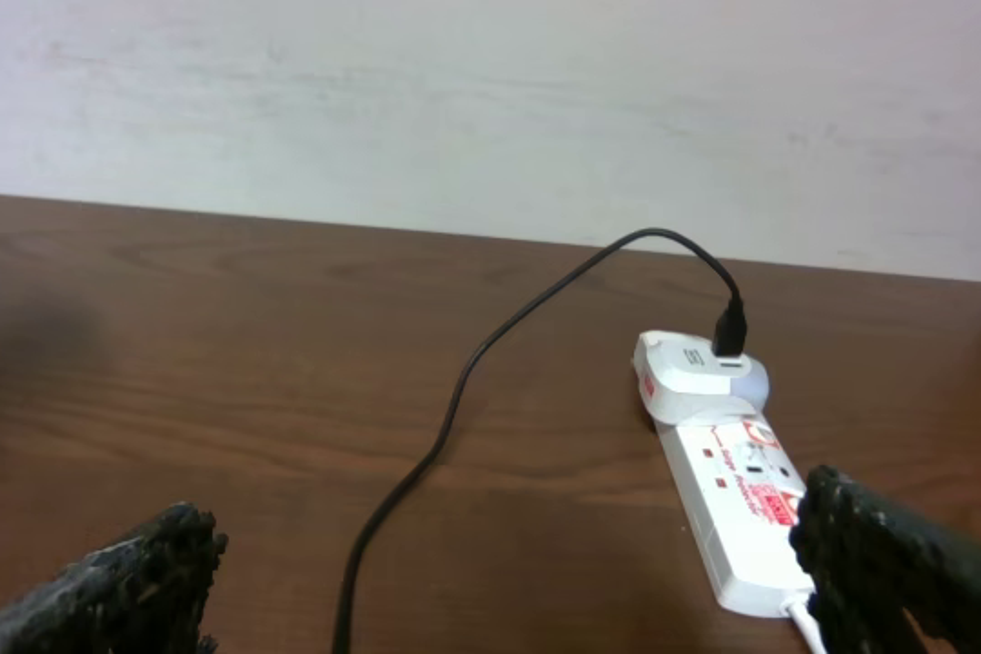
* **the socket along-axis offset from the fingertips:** 17.3 cm
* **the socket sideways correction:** right: 13.0 cm
